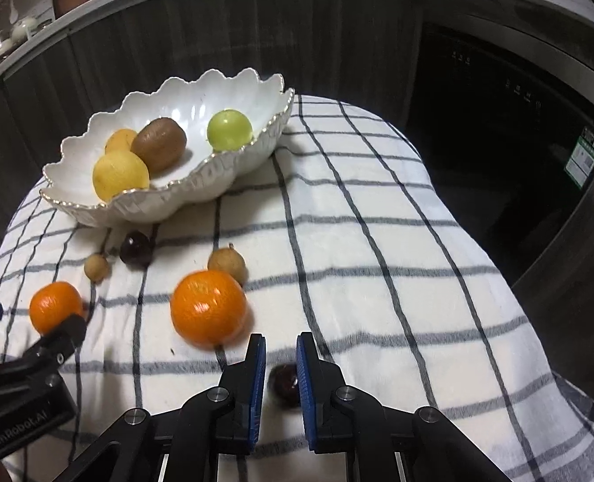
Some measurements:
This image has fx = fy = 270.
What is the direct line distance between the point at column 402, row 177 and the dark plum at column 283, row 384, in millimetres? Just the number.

231

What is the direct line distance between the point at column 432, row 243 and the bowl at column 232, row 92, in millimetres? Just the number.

307

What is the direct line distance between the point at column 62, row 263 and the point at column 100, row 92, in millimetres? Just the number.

737

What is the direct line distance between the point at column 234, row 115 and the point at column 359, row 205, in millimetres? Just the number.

153

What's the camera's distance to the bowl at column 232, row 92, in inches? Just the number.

12.9

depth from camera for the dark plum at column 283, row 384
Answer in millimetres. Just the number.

130

